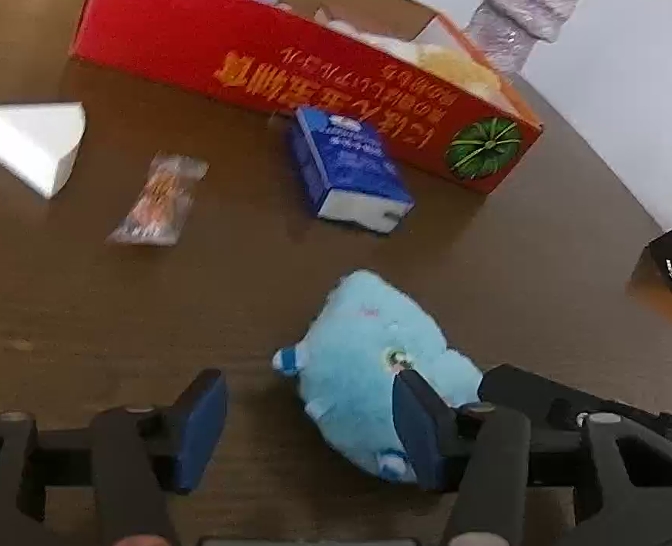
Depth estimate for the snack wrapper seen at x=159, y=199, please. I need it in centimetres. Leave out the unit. 23.0
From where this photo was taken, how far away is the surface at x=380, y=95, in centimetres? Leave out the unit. 35.3
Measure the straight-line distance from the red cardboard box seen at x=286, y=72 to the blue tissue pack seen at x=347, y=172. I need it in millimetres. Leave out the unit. 82
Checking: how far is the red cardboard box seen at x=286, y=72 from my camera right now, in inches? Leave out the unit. 13.0
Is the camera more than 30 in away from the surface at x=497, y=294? No.
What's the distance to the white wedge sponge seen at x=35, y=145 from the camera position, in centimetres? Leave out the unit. 20.2
